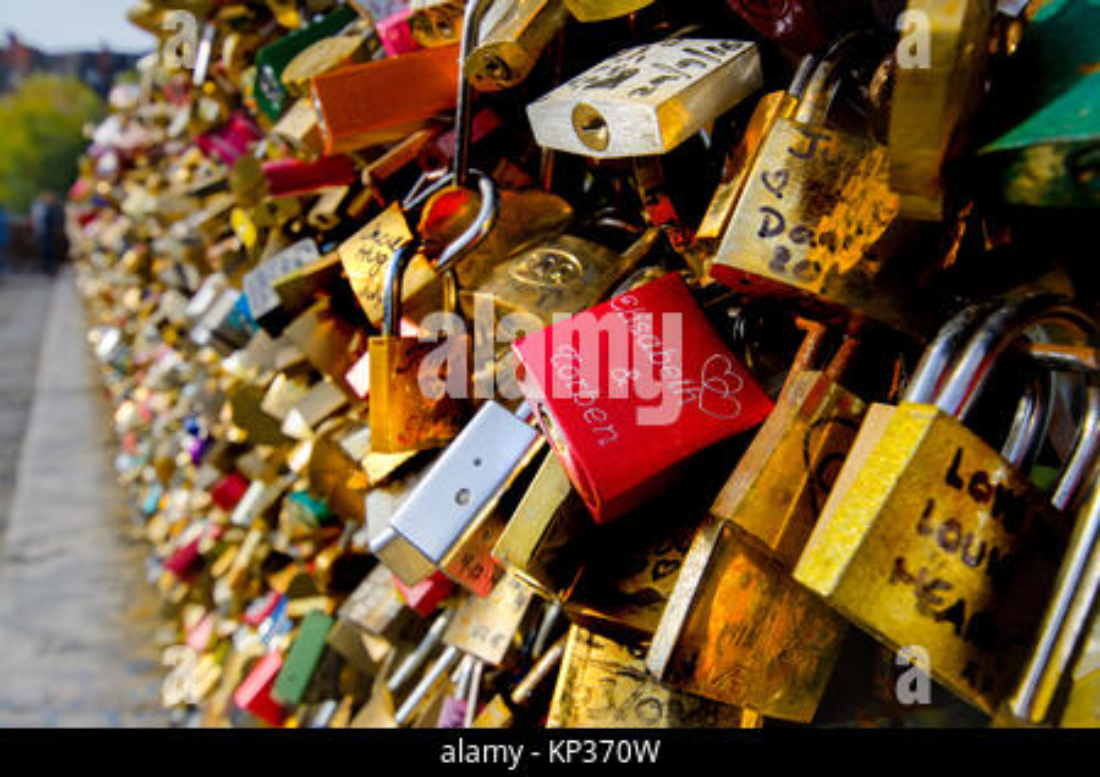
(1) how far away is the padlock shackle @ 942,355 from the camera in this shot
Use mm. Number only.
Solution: 156
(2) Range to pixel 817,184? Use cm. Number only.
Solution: 16.9
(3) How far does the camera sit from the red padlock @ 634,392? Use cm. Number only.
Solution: 18.7
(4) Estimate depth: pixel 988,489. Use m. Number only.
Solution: 0.149
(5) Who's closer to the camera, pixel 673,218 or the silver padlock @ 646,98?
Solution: silver padlock @ 646,98
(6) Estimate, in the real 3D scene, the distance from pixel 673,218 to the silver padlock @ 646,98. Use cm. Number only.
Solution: 5.1
